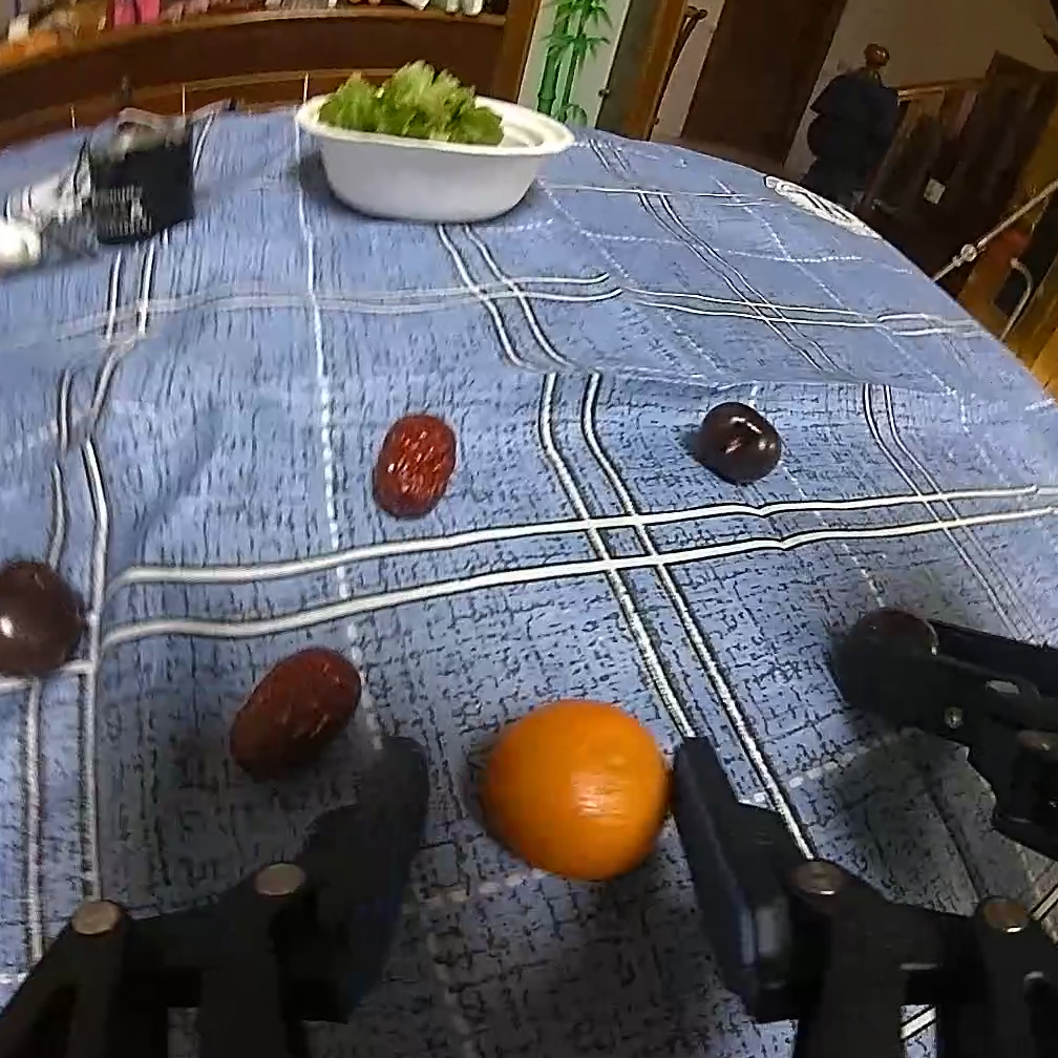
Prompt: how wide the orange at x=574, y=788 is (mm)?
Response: 36mm, roughly.

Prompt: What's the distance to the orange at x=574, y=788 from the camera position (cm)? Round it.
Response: That's 11cm.

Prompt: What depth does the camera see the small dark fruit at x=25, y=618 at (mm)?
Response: 108mm or so.

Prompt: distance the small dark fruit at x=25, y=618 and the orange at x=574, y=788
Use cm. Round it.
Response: ~12cm

